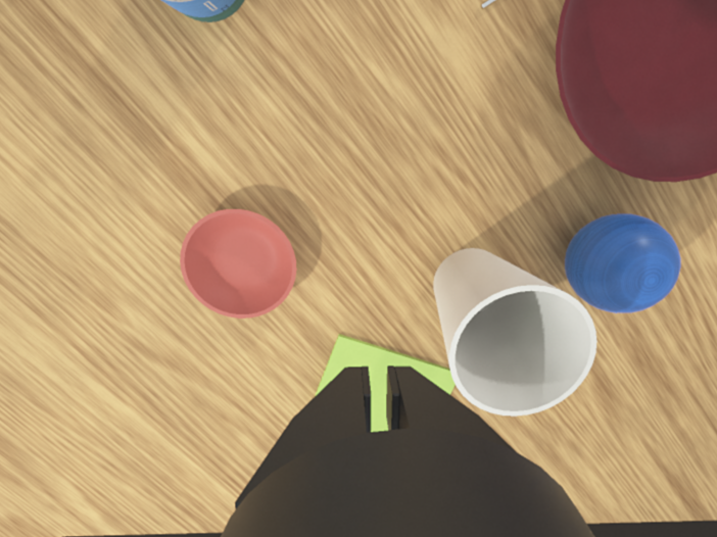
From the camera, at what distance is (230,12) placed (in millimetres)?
267

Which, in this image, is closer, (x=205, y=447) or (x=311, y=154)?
(x=311, y=154)

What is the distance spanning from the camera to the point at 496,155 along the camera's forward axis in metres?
0.304

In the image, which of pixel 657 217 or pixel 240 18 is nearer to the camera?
pixel 240 18

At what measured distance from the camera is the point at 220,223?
30.3cm

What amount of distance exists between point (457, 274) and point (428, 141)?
0.306 ft

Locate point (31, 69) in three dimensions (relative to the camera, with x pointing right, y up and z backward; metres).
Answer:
(-0.208, 0.126, -0.279)

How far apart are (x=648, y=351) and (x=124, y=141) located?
0.426 meters

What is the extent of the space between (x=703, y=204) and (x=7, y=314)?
522mm

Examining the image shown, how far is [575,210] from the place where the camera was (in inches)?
12.54

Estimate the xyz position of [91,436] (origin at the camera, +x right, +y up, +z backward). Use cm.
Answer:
(-22.5, -14.1, -37.0)

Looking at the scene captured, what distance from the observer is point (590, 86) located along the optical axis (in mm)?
285

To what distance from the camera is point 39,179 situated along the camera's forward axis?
0.301 m

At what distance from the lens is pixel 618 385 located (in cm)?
36.8

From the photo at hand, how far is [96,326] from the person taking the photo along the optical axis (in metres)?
0.338

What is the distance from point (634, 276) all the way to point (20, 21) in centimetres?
40.6

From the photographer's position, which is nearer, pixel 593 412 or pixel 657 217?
pixel 657 217
